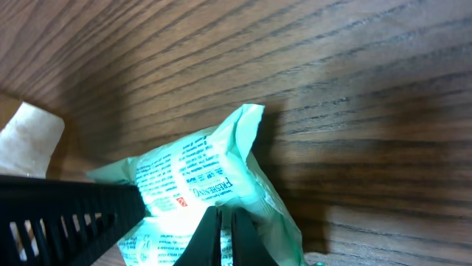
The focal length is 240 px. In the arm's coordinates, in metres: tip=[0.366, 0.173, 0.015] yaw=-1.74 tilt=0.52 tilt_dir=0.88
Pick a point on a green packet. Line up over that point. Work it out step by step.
Green packet: at (199, 173)
Where the gripper would land: (233, 219)
Error right in the image ≈ -0.012 m
Error up in the image ≈ 0.019 m
Image right, in the arm's axes = (cos(yaw), sin(yaw)) = (cos(-1.74), sin(-1.74)) = (-0.168, -0.986)
Image up, in the arm's axes = (-sin(yaw), cos(yaw)) = (0.986, -0.168)
Move = error right × image right + error up × image up = -0.012 × (-0.168, -0.986) + 0.019 × (0.986, -0.168) = (0.021, 0.009) m
New position = tip + move = (0.366, 0.173) + (0.021, 0.009) = (0.387, 0.182) m
Distance to move = √(0.021² + 0.009²) = 0.023 m
Already lined up (within 0.02 m)? 0.023 ≥ 0.02, so no
